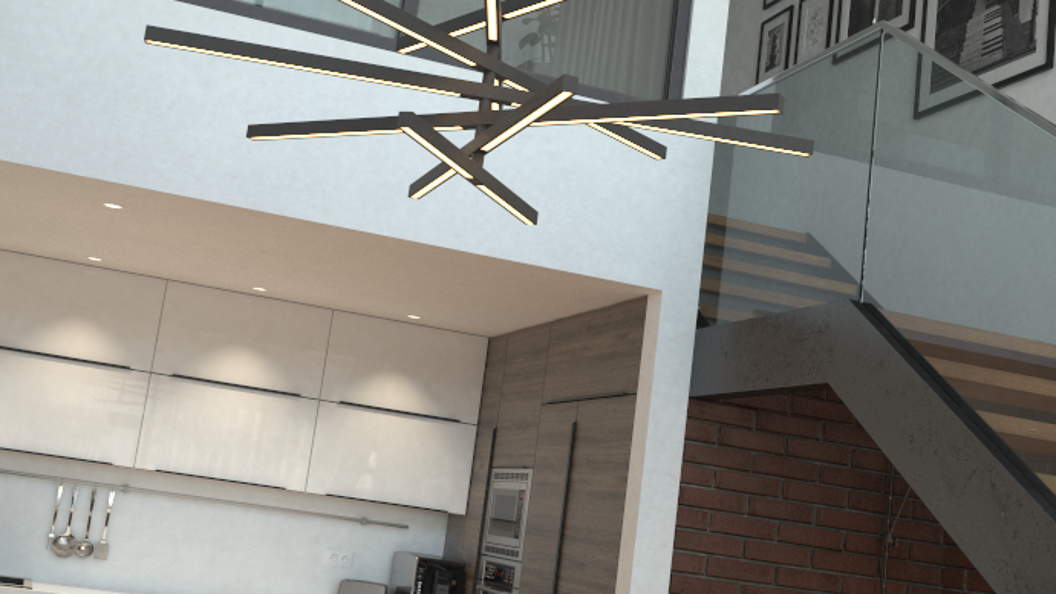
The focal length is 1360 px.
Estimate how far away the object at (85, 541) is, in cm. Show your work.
Edges: (77, 487), (77, 557)
Actual span ≈ 35.2 cm
Span in the image = 557 − 487 = 70 px
Depth = focal length × actual span / span in the image = 1360 × 35.2 / 70 = 683.9 cm
